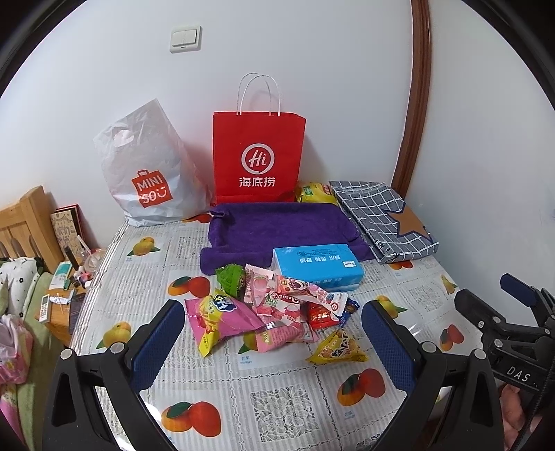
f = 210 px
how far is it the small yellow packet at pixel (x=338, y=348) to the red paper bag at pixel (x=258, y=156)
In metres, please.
About 0.459 m.
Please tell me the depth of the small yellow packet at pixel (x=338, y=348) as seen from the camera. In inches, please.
About 9.8 in.
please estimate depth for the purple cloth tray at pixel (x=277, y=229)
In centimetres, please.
About 53.4 cm.
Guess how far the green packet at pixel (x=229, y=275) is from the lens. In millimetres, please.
About 341 mm.
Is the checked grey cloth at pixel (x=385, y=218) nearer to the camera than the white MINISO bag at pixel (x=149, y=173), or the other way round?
The white MINISO bag.
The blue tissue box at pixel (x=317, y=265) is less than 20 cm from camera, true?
No.
